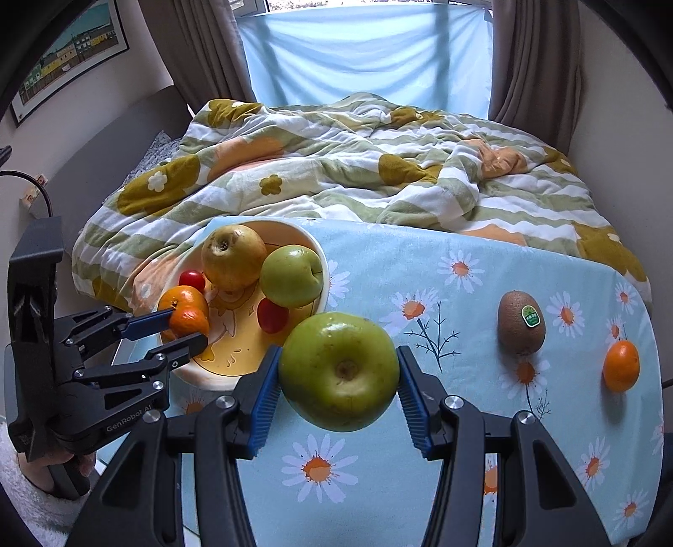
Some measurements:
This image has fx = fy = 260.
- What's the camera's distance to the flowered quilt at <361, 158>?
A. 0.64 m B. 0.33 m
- A
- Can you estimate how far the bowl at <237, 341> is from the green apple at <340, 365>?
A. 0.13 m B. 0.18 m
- B
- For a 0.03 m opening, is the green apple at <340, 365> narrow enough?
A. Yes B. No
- B
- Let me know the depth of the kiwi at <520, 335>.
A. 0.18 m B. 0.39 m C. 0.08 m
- A
